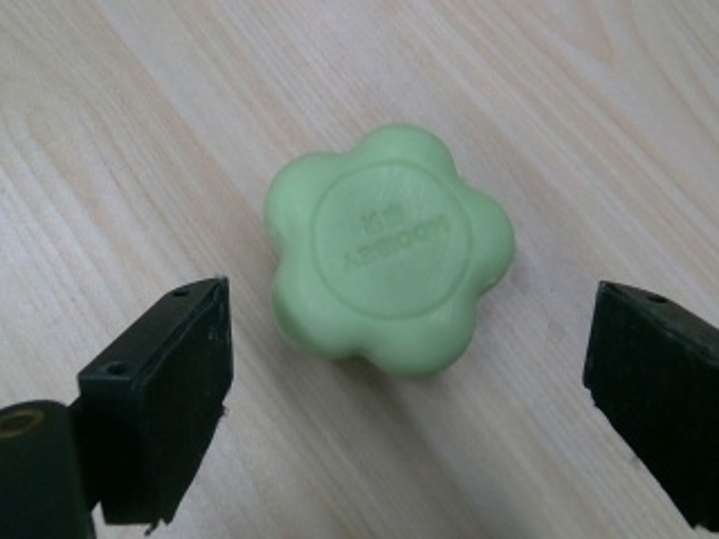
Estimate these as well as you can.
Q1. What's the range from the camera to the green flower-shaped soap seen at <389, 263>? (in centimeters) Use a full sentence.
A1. From the lens, the green flower-shaped soap seen at <389, 263> is about 11.5 centimeters away.

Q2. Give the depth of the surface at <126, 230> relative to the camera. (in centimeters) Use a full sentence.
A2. The distance from the camera to the surface at <126, 230> is 14.6 centimeters.

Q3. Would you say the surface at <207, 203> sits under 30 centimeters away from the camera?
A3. yep

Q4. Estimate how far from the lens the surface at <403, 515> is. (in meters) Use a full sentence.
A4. Relative to the camera, the surface at <403, 515> sits at a depth of 0.140 meters.

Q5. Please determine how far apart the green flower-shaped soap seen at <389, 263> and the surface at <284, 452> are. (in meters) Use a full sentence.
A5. The distance from the green flower-shaped soap seen at <389, 263> to the surface at <284, 452> is 0.066 meters.

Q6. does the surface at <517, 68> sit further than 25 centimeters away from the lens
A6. nope

